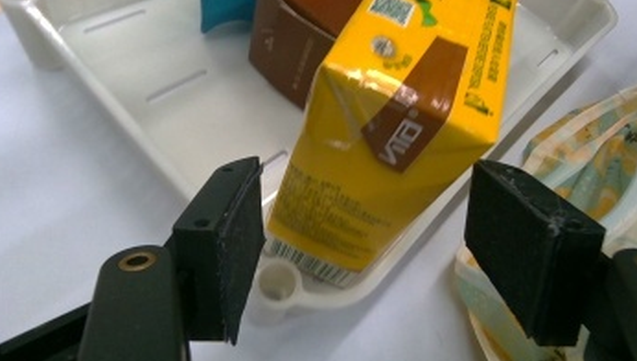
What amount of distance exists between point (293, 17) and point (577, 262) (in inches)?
5.63

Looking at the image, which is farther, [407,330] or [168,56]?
[168,56]

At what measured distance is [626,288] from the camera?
2.41 inches

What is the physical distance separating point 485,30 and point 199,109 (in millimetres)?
143

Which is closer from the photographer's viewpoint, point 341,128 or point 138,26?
point 341,128

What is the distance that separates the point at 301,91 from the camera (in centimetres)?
19.9

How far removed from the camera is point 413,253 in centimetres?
18.9

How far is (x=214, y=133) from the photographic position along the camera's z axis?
0.195 meters

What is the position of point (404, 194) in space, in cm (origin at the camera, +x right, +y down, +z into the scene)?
(2.2, 0.4, 10.2)

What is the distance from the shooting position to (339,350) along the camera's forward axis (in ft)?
0.526

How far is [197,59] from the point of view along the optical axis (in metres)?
0.216

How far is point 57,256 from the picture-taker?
0.156 m

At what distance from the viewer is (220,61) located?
21.9 cm

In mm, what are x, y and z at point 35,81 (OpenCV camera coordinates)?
(-133, -46, 189)

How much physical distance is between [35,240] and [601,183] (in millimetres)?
231

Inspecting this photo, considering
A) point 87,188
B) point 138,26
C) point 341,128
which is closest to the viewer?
point 341,128

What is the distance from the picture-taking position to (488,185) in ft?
0.301

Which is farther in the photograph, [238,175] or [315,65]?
[315,65]

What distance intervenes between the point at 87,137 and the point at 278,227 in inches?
4.23

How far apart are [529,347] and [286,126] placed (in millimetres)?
145

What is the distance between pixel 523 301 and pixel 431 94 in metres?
0.046

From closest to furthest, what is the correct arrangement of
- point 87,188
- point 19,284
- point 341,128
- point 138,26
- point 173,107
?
point 341,128
point 19,284
point 87,188
point 173,107
point 138,26

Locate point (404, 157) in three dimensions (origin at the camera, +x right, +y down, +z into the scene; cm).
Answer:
(2.0, -0.5, 9.2)
